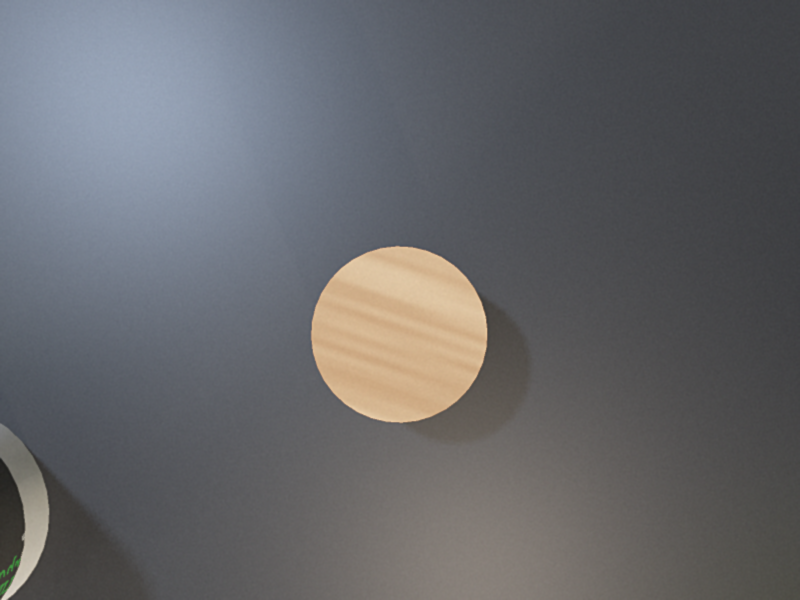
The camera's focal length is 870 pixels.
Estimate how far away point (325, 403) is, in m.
0.24
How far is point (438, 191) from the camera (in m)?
0.23
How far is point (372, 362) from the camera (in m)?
0.20
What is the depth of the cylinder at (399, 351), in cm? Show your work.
Actual span ≈ 3.9 cm
Edges: (399, 247), (399, 421)
Span in pixels = 421 - 247 = 174 px
Depth = focal length * actual span / span in pixels = 870 * 3.9 / 174 = 19.5 cm
